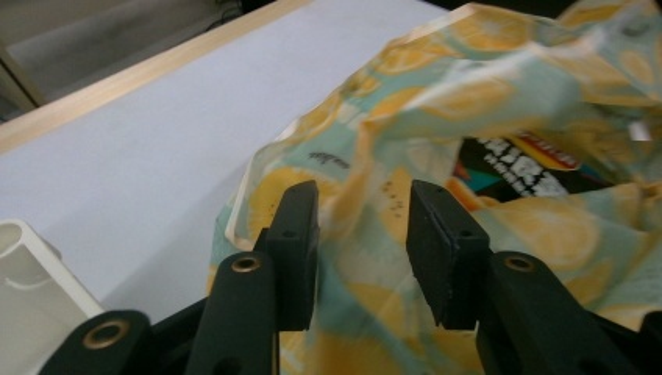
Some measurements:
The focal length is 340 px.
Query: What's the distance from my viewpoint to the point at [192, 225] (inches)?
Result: 9 inches
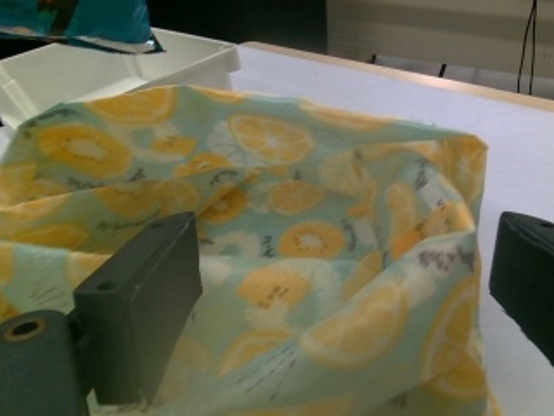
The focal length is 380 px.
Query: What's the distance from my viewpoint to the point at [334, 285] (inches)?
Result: 6 inches
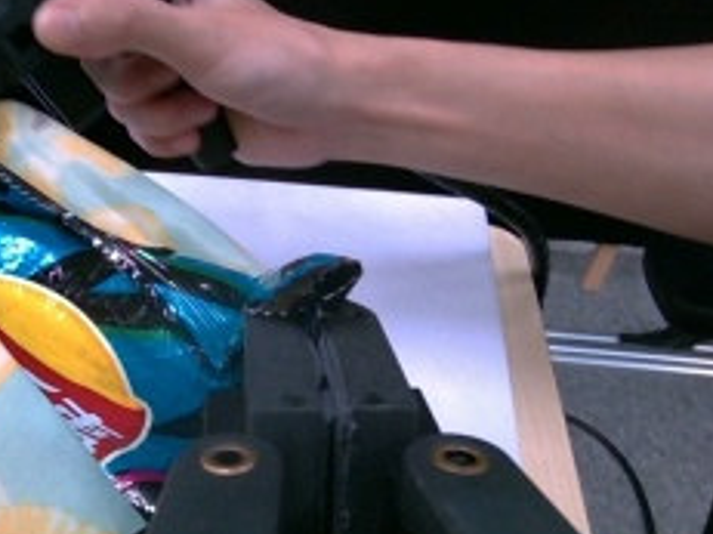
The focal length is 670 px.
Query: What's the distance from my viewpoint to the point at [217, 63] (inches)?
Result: 9 inches
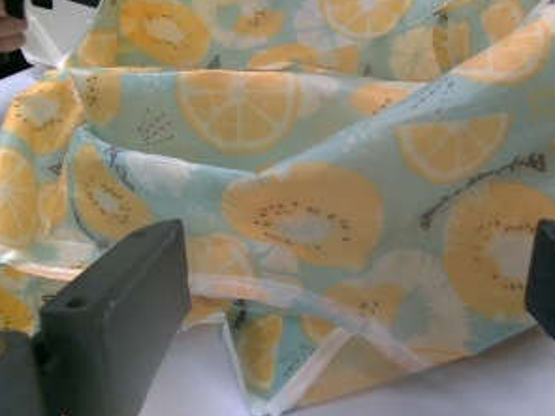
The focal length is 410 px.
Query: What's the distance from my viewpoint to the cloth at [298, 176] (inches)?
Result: 5 inches
